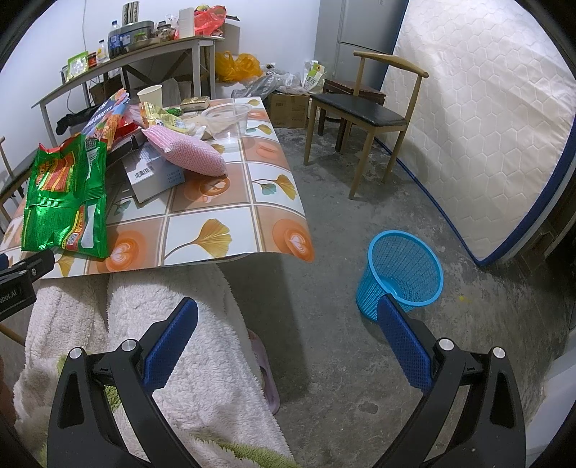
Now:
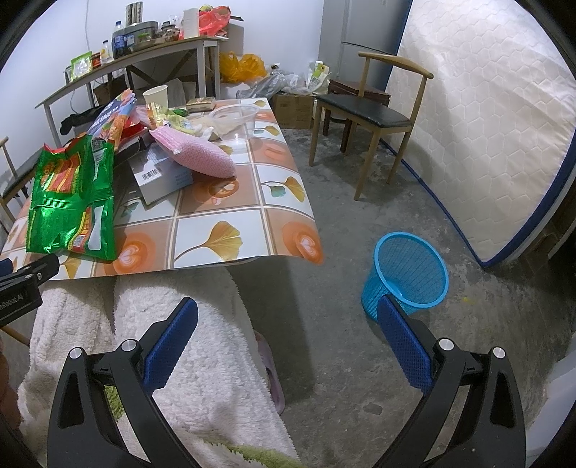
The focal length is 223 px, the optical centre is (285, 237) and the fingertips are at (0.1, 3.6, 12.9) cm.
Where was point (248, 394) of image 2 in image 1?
[240, 391]
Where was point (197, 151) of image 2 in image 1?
[188, 149]
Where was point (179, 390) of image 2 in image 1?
[170, 386]
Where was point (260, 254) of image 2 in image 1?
[250, 251]
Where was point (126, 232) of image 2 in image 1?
[118, 230]
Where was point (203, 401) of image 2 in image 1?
[194, 399]
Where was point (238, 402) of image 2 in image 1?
[230, 399]
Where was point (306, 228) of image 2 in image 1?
[296, 226]
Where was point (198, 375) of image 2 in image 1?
[189, 372]
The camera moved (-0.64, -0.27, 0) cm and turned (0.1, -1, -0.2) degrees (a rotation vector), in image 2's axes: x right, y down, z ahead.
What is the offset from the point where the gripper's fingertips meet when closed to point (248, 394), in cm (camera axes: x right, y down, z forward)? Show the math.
Match in image 1: (240, 391)
Lens distortion: too large to triangulate
Depth by eye ≈ 18.2 cm
Right of the camera ≈ -3.8 cm
Down from the camera ≈ 15.8 cm
Offset = (right, down, depth) - fingertips = (-3.8, 15.8, 18.2) - (0.1, 3.6, 12.9) = (-3.9, 12.2, 5.3) cm
Is that point where the fingertips would close? no
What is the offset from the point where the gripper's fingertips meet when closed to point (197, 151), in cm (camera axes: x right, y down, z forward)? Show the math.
Match in image 1: (188, 149)
Lens distortion: too large to triangulate
Depth by eye ≈ 21.5 cm
Right of the camera ≈ -9.6 cm
Down from the camera ≈ -9.4 cm
Offset = (right, down, depth) - fingertips = (-9.6, -9.4, 21.5) - (0.1, 3.6, 12.9) = (-9.7, -13.0, 8.6) cm
Is that point where the fingertips would close? no
